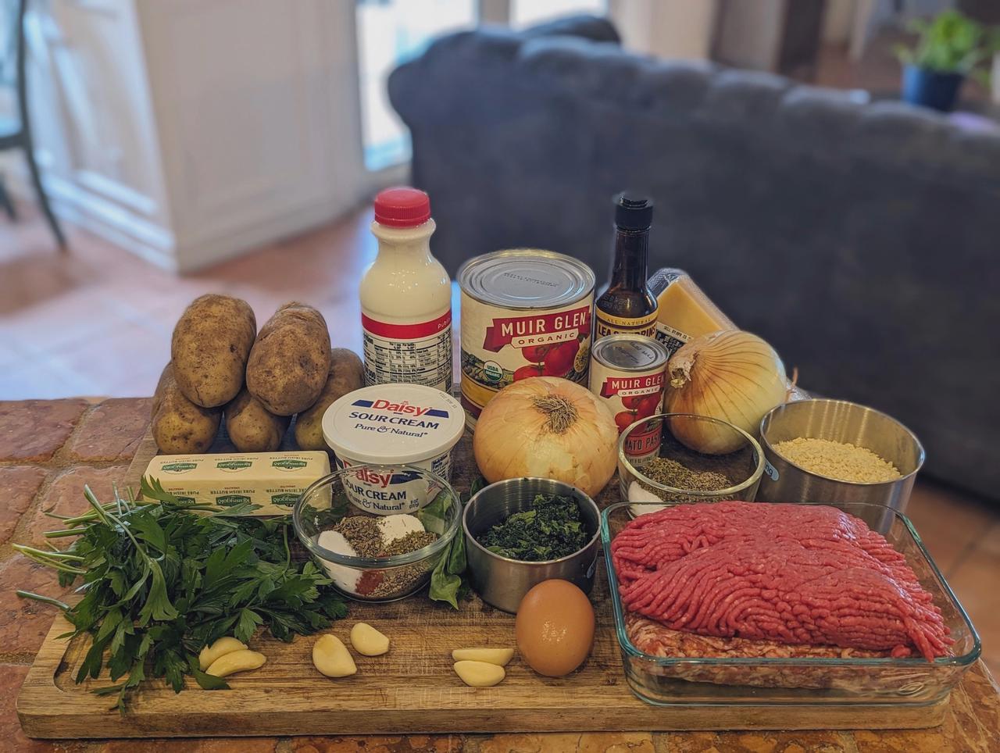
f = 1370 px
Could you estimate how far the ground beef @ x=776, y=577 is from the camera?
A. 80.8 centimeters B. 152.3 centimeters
A.
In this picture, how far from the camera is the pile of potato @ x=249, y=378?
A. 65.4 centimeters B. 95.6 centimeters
B.
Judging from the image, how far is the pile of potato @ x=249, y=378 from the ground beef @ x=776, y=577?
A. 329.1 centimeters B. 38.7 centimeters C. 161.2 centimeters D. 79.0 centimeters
B.
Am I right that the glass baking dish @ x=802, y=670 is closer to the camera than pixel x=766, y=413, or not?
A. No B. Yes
B.
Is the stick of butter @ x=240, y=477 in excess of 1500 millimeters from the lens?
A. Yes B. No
B.
